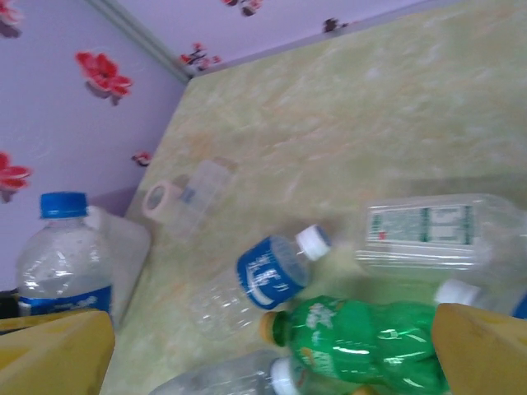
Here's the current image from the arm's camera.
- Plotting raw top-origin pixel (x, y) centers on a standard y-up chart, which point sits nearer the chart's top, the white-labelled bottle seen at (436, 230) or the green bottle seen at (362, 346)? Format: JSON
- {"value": "the green bottle"}
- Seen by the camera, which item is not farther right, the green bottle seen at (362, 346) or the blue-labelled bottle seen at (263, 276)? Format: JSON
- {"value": "the blue-labelled bottle"}
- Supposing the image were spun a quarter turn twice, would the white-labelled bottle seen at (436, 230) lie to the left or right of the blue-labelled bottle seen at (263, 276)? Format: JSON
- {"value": "left"}
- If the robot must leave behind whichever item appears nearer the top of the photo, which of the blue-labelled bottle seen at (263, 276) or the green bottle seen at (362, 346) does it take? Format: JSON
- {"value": "the green bottle"}
